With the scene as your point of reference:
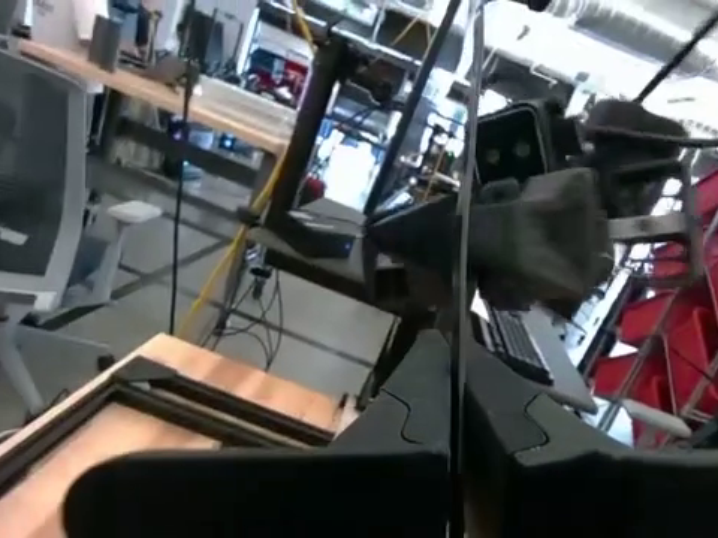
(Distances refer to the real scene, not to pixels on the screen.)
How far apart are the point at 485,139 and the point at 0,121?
63.49 inches

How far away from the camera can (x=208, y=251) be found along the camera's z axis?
341.3 centimetres

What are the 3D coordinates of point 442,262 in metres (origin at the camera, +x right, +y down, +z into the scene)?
(0.041, -0.003, 0.232)

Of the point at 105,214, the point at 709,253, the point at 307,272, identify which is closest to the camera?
the point at 307,272

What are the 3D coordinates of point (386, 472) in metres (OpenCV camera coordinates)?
(0.002, 0.015, 0.035)

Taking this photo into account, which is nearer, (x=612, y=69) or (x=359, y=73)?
(x=359, y=73)

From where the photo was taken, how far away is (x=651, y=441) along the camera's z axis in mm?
1705

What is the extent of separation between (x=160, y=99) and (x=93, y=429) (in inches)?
83.37

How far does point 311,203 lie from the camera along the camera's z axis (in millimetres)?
1109

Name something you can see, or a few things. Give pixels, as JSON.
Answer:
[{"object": "thin black zip tie", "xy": [462, 224]}]

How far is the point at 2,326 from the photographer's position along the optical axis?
183.3cm

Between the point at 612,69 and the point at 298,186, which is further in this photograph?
the point at 612,69

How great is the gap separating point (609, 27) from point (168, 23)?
10.410ft

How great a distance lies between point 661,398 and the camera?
1903 mm

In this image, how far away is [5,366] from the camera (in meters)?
1.803

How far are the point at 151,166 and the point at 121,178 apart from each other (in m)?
0.197

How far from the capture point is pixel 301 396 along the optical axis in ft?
2.590

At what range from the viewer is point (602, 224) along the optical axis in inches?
8.28
